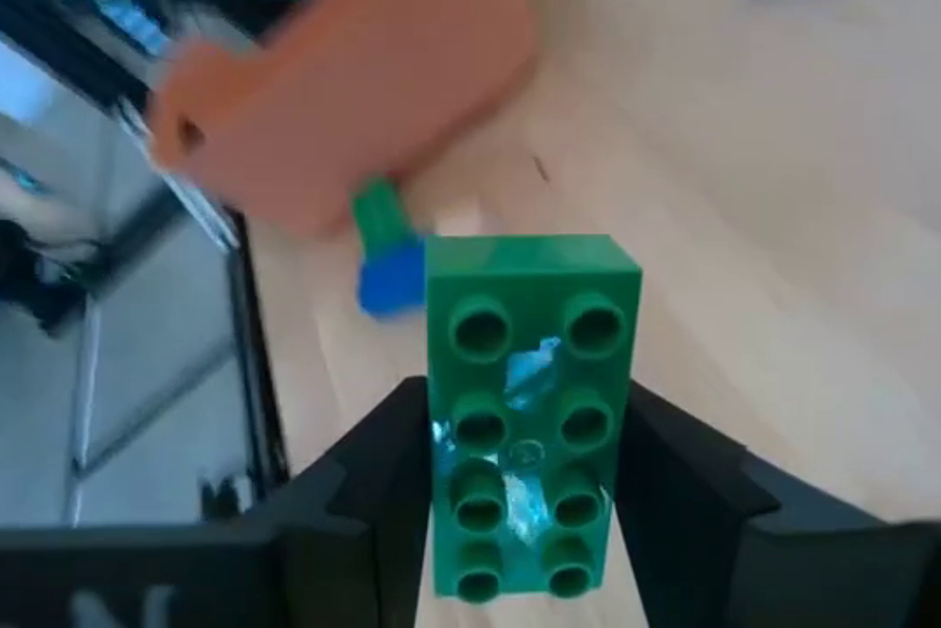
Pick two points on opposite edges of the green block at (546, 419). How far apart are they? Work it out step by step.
Real size ≈ 2.9 cm
Endpoints: (431, 419), (621, 419)
Size in the image = 621 − 431 = 190 px
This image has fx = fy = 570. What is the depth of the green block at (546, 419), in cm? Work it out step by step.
Distance from the camera = focal length × real size / size in the image = 570 × 2.9 / 190 = 8.7 cm
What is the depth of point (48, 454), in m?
2.193
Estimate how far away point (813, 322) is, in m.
0.225
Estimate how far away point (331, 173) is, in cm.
38.4
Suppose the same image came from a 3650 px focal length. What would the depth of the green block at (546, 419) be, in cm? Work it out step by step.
Distance from the camera = focal length × real size / size in the image = 3650 × 2.9 / 190 = 55.7 cm
